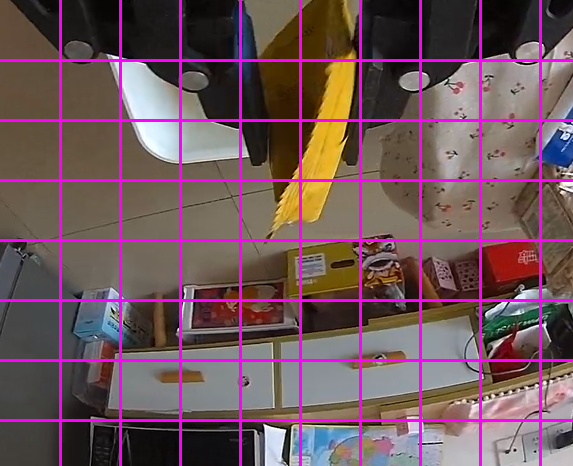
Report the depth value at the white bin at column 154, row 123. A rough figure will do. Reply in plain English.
It's about 39 centimetres away.

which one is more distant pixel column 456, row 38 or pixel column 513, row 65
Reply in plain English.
Pixel column 513, row 65 sits farther back.

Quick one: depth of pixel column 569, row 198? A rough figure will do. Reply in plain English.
Depth: 31 centimetres.

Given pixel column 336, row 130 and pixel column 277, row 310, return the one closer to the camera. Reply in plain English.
I'd say pixel column 336, row 130.

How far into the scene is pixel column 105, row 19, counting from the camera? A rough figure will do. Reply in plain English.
About 6 centimetres from the camera.

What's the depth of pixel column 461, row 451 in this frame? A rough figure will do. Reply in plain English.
87 centimetres, roughly.

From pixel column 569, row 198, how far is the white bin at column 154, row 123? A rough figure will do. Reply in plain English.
45 centimetres or so.

